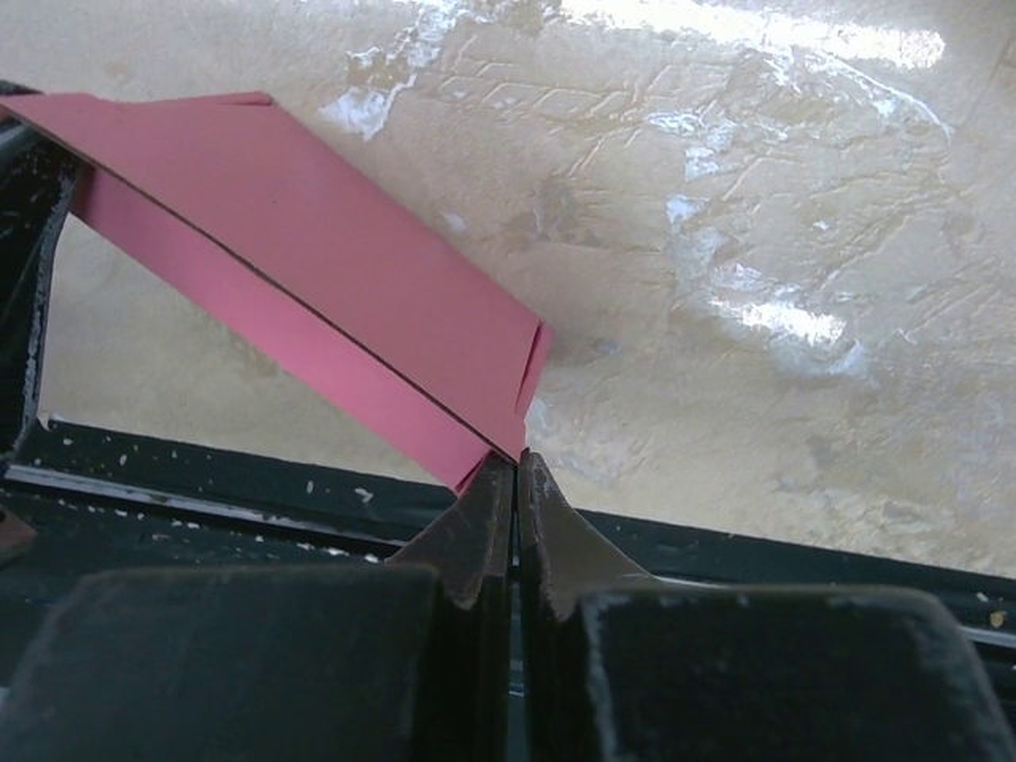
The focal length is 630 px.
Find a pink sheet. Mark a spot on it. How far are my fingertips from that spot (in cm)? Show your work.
Where the fingertips would meet: pixel (514, 466), depth: about 14.9 cm
Pink sheet: pixel (216, 191), depth: about 13.7 cm
Ahead = object depth - fingertip depth = 13.7 - 14.9 = -1.2 cm
Right of the fingertips: about -6.6 cm
Down from the fingertips: about -6.2 cm
Distance = sqrt(ahead^2 + right^2 + down^2) = sqrt((-1.2)^2 + (-6.6)^2 + (-6.2)^2) = 9.1 cm
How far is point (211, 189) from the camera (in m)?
0.136
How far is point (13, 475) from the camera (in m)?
0.284
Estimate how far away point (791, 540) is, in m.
0.254
